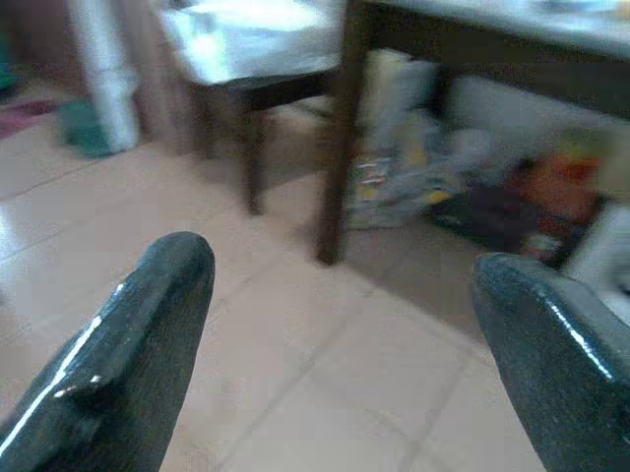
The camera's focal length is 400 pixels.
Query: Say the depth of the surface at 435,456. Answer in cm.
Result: Roughly 79.3 centimeters from the viewpoint.
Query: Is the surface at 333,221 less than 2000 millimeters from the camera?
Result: Yep.
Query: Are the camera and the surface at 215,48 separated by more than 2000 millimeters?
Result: Nope.
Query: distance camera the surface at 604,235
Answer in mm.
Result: Somewhere near 1000 millimeters.
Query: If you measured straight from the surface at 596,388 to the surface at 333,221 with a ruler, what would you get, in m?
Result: Somewhere around 0.938 meters.
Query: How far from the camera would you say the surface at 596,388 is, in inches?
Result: I'd estimate 2.4 inches.
